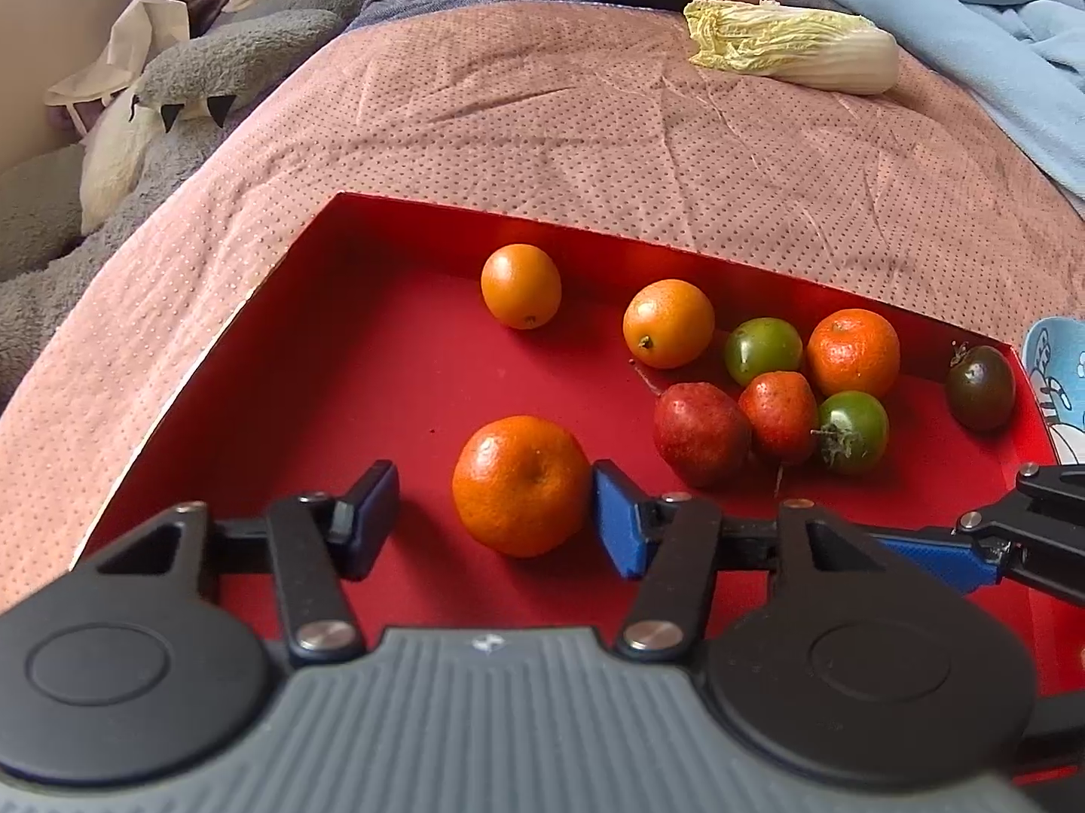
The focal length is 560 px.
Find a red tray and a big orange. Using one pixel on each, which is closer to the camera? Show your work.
Red tray: pixel (367, 352), depth ≈ 20.8 cm
Big orange: pixel (521, 478), depth ≈ 14.1 cm
Compare the depths: 14.1 < 20.8
Closer: big orange
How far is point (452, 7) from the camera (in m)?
0.508
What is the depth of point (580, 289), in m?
0.227
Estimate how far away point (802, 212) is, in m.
0.285
